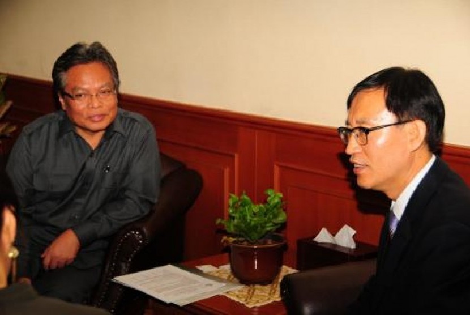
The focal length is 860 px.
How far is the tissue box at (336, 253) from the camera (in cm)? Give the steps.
Edge pixels: (296, 258), (377, 246)
Actual size ≈ 36.3 cm
Apparent size = √((377 - 296)² + (258 - 246)²) = 82 px
Depth = focal length × actual size / apparent size = 860 × 36.3 / 82 = 380.7 cm
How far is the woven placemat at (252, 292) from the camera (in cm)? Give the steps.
Edge pixels: (208, 272), (295, 272)
Actual size ≈ 36.8 cm
Apparent size = 295 - 208 = 87 px
Depth = focal length × actual size / apparent size = 860 × 36.8 / 87 = 363.8 cm
